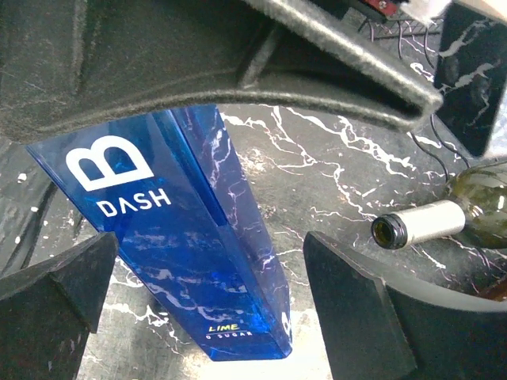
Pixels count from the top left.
How far would the fingers have to move in a straight line to touch the blue bottle at (146, 170)?
A. 45 millimetres
B. 21 millimetres
Answer: A
my fingertips and the dark green wine bottle at (490, 209): how far apart?
A. 463 millimetres
B. 263 millimetres
Answer: B
